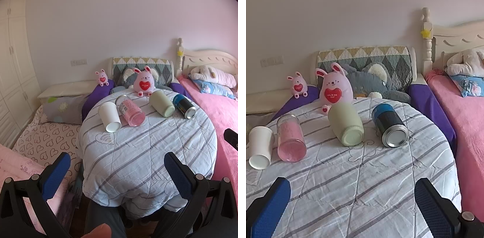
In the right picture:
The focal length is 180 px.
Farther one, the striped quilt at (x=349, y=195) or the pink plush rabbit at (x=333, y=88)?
When the striped quilt at (x=349, y=195) and the pink plush rabbit at (x=333, y=88) are compared by camera distance, the farther is the pink plush rabbit.
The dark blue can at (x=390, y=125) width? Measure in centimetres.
The dark blue can at (x=390, y=125) measures 5.9 centimetres across.
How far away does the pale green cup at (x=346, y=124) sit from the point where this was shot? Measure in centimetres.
From the look of it, the pale green cup at (x=346, y=124) is 41.5 centimetres from the camera.
